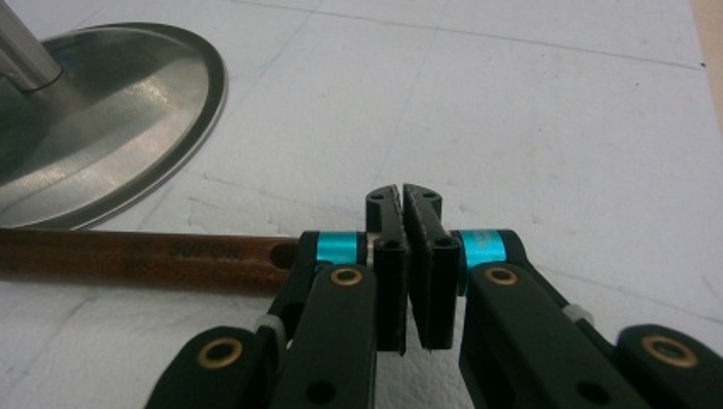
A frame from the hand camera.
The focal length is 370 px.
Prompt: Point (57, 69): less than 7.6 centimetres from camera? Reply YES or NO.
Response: NO

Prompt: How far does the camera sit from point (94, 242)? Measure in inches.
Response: Point (94, 242) sits about 4.5 inches away.

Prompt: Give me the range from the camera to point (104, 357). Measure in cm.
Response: Point (104, 357) sits about 10.8 centimetres away.

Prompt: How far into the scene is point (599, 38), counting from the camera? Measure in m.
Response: Somewhere near 0.184 metres.

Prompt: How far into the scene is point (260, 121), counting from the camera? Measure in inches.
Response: Roughly 6.4 inches from the viewpoint.

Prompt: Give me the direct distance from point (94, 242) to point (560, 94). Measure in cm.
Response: 18.7 centimetres

